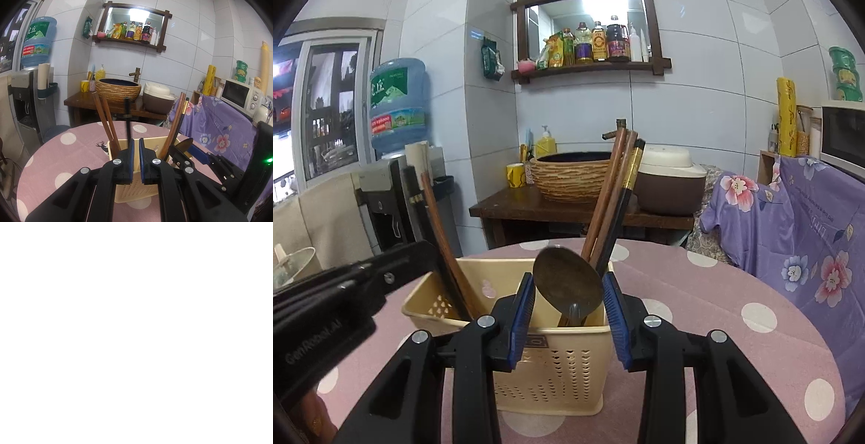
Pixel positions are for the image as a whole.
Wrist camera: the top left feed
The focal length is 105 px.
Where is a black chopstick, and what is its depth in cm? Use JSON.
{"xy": [127, 116], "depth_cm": 15.2}
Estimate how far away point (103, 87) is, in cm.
68.5
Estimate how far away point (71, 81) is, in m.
0.708
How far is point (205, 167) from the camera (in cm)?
31.6
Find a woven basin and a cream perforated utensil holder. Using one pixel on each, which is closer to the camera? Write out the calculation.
Woven basin: at (119, 87), depth ~ 67.2 cm
Cream perforated utensil holder: at (153, 145), depth ~ 20.3 cm
Depths: 20.3 < 67.2
Closer to the camera: cream perforated utensil holder
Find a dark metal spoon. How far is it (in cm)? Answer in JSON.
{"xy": [184, 143], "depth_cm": 15.5}
